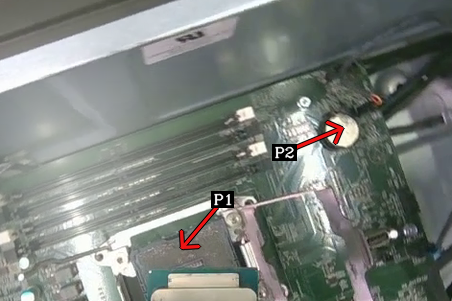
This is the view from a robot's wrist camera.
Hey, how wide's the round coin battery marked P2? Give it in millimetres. 25mm
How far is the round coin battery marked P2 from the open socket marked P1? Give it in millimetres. 117mm
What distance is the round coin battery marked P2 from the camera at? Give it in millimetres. 225mm
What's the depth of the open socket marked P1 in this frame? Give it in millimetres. 224mm
